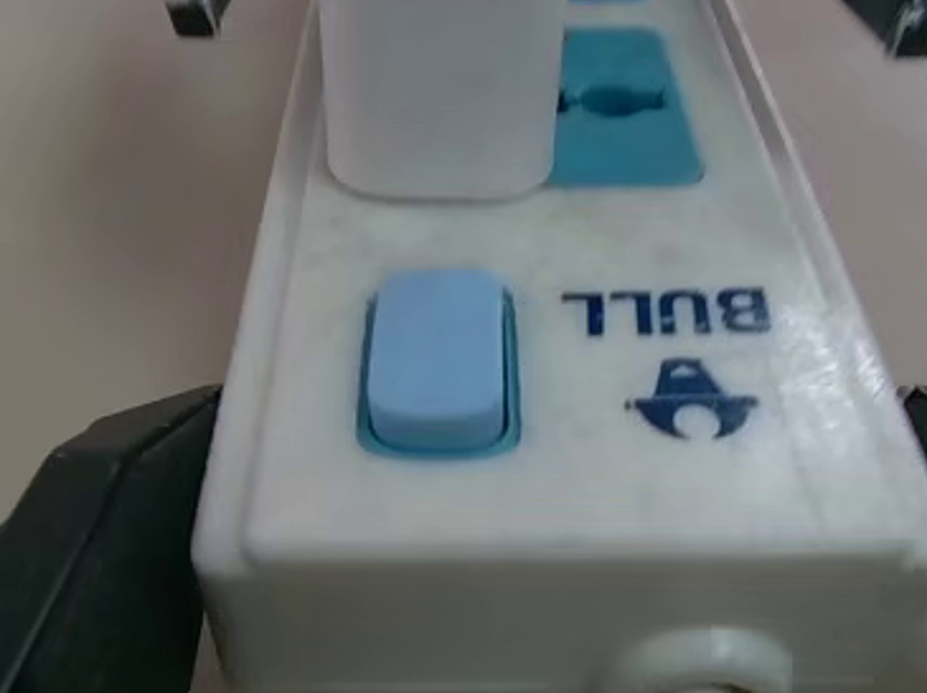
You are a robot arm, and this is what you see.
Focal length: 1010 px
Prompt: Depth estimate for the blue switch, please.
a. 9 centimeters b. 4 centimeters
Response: a

